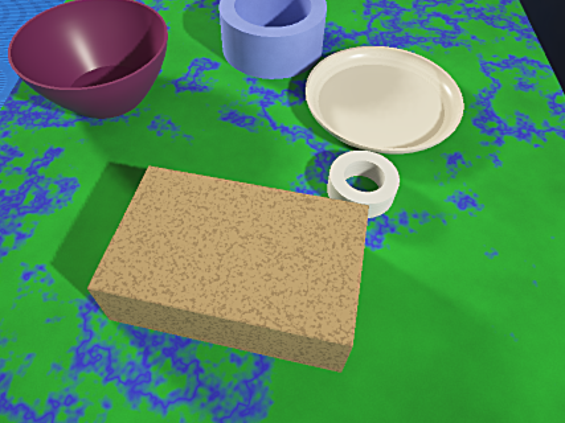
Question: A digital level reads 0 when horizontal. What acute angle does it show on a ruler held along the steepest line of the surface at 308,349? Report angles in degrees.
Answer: 90 degrees.

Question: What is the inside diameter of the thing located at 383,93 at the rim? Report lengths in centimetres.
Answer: 14 cm.

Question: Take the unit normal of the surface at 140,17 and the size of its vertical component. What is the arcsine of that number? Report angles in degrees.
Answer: 18 degrees.

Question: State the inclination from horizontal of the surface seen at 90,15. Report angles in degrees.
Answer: 70 degrees.

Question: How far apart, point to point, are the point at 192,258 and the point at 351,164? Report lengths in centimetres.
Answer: 16 cm.

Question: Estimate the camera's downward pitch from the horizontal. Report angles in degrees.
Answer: 55 degrees.

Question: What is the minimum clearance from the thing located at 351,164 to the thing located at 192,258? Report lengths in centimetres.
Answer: 2 cm.

